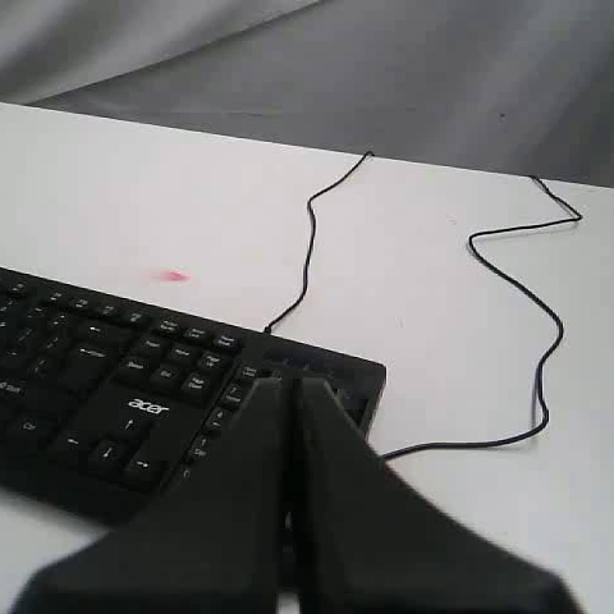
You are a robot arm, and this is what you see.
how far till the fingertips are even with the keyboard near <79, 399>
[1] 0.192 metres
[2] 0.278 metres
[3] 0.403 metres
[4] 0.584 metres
1
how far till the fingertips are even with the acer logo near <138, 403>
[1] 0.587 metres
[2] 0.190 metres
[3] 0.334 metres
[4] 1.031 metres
2
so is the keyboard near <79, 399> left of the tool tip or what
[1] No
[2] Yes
2
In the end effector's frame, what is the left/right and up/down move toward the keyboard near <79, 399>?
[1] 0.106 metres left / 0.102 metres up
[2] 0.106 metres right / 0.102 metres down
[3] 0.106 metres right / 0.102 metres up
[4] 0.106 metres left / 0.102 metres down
4
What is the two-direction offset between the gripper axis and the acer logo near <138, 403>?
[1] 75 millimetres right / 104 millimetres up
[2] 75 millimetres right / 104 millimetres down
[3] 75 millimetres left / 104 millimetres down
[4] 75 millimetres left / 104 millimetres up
3
